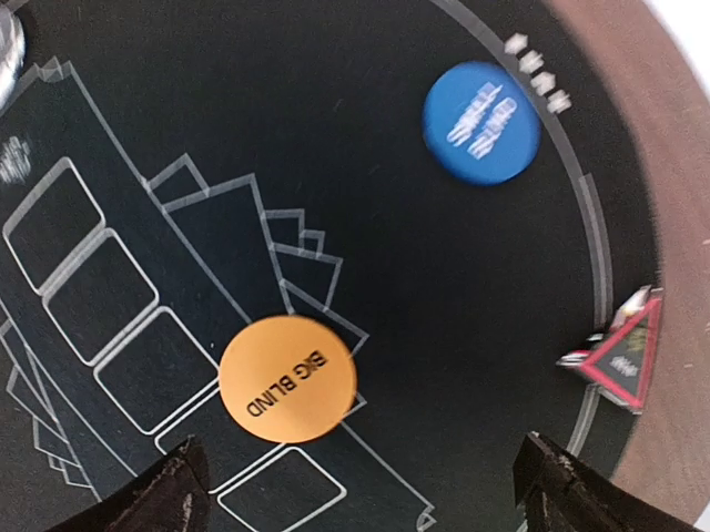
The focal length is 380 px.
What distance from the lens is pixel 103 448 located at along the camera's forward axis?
11.8 cm

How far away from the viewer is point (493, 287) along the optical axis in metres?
0.142

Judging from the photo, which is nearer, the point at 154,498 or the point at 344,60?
the point at 154,498

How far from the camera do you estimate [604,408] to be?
159 mm

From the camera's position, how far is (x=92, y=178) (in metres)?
0.113

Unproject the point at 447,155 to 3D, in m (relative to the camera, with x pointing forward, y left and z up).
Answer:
(0.134, -0.032, 0.040)

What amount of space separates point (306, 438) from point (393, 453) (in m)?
0.037

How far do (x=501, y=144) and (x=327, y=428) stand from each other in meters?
0.127

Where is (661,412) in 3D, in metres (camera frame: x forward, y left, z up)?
(0.173, -0.192, -0.095)

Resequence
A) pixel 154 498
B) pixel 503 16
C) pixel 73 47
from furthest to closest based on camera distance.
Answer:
pixel 503 16 → pixel 73 47 → pixel 154 498

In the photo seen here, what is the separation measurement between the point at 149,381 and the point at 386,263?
100 mm

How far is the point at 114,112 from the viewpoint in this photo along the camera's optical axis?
0.113 meters

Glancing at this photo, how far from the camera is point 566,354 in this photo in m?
0.151

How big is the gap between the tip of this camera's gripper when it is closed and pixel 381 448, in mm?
50

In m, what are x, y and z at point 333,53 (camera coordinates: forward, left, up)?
(0.127, 0.010, 0.079)

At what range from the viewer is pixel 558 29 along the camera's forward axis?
14.4 cm

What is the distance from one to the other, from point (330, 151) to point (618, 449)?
22.1 cm

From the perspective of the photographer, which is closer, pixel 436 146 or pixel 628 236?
pixel 436 146

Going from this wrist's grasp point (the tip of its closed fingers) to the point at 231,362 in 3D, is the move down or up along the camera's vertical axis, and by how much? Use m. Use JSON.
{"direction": "up", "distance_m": 0.019}

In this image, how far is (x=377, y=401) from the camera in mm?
137

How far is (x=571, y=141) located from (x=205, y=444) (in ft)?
0.660

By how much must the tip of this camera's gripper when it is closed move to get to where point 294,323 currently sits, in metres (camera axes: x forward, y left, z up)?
(0.035, 0.024, 0.034)

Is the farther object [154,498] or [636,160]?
[636,160]

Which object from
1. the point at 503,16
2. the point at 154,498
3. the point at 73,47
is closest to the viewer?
the point at 154,498

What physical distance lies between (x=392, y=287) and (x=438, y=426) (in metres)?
0.062

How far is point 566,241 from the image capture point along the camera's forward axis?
0.148 metres

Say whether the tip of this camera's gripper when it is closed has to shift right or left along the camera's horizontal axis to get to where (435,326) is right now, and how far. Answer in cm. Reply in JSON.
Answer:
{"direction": "right", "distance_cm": 2.7}
